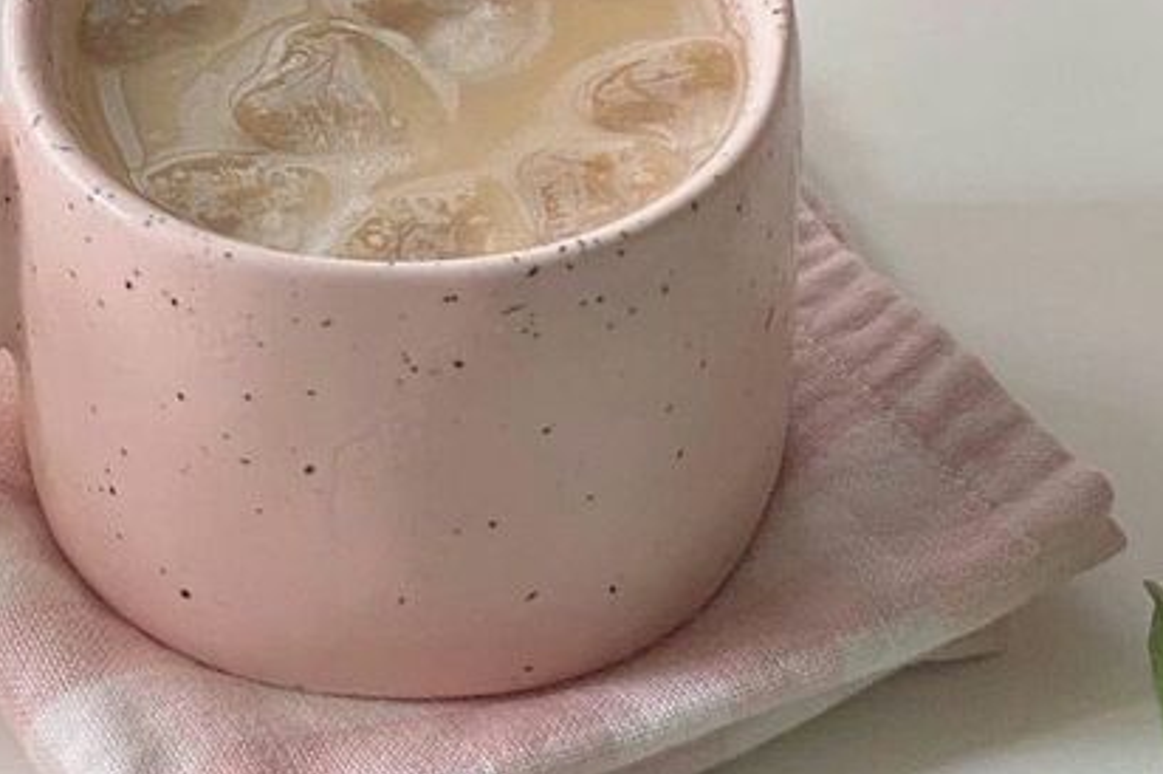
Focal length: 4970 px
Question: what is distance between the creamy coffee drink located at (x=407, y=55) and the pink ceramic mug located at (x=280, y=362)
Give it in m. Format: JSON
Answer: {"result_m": 0.055}

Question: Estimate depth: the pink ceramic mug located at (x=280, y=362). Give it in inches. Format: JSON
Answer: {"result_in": 21.3}

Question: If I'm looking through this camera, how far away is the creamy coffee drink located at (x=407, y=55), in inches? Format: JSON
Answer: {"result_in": 22.9}

